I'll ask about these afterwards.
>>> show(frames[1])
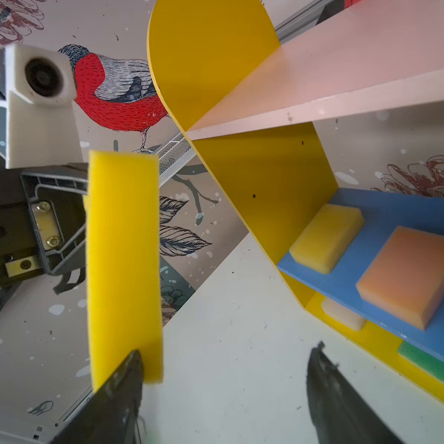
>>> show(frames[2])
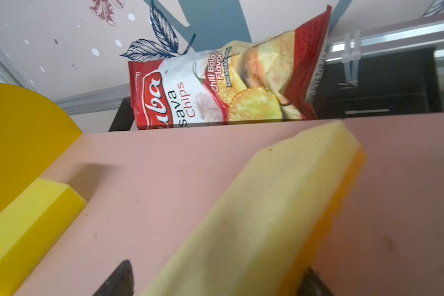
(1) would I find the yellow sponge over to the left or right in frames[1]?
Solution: Right.
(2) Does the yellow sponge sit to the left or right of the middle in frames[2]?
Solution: Left.
